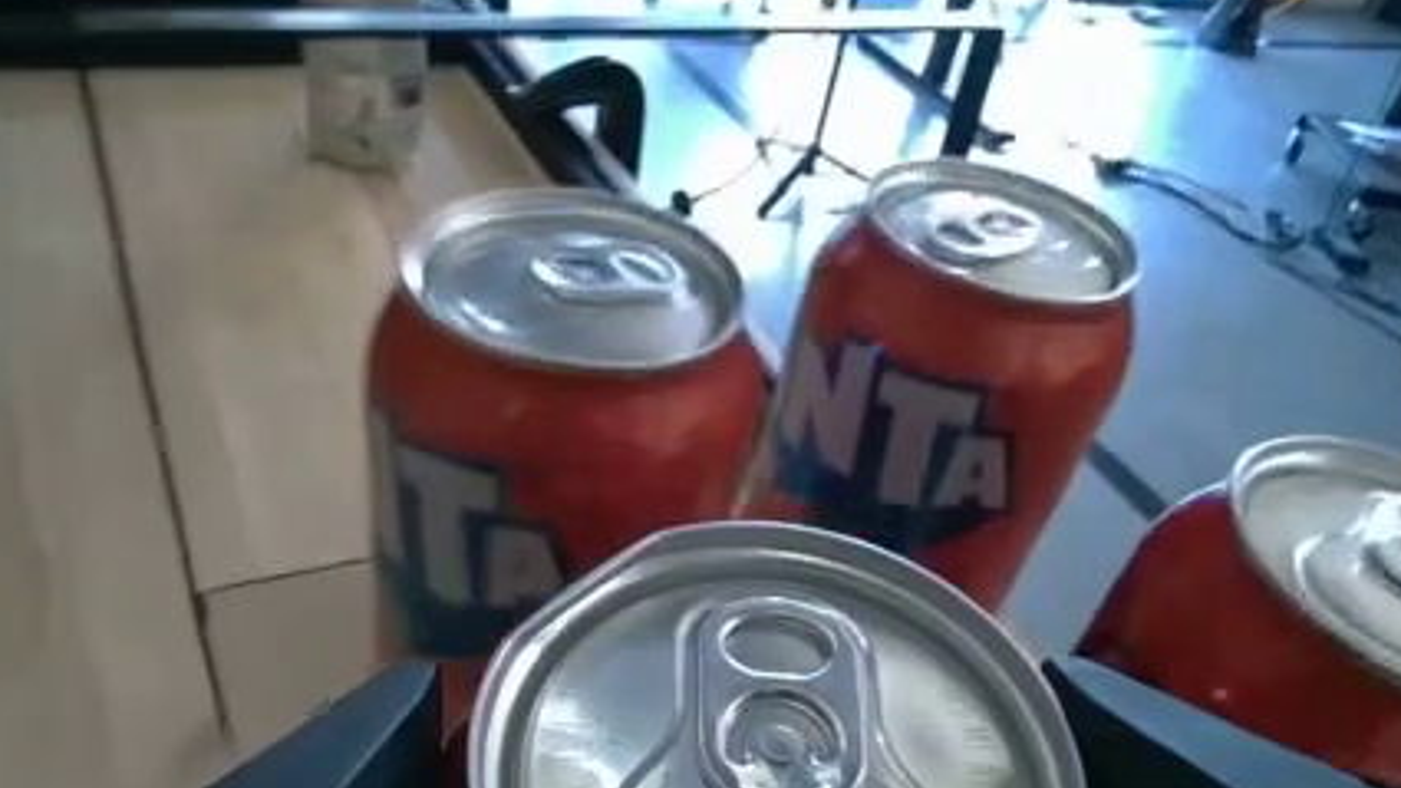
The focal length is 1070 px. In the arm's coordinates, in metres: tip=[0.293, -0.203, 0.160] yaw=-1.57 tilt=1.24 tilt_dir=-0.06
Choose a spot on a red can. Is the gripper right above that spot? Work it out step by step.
Red can: pixel (766, 763)
Spot straight below the gripper: (769, 702)
Gap right in the picture: about -0.004 m
Gap up in the picture: about -0.016 m
Picture right, in the arm's axes = (cos(yaw), sin(yaw)) = (cos(-1.57), sin(-1.57)) = (0.001, -1.000)
Picture up, in the arm's axes = (-sin(yaw), cos(yaw)) = (1.000, 0.001)
Move = gap right * picture right + gap up * picture up = -0.004 * (0.001, -1.000) + (-0.016) * (1.000, 0.001) = (-0.016, 0.004) m
Target = tip + move = (0.293, -0.203) + (-0.016, 0.004) = (0.277, -0.199) m
Distance to move = sqrt((-0.016)^2 + 0.004^2) = 0.016 m
Lined up (within 0.02 m)? 0.016 < 0.02, so yes
